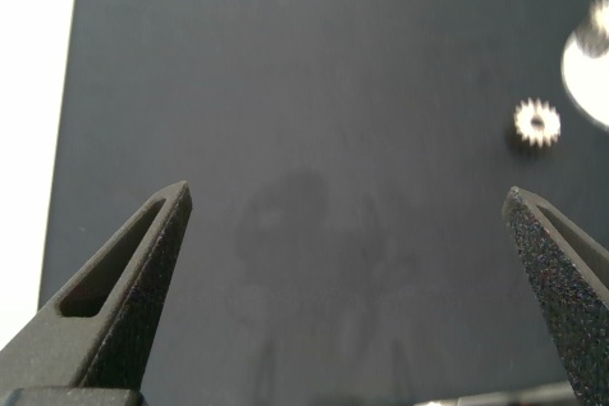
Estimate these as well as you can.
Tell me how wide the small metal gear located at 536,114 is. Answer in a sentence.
For the small metal gear located at 536,114, the width is 4 cm.
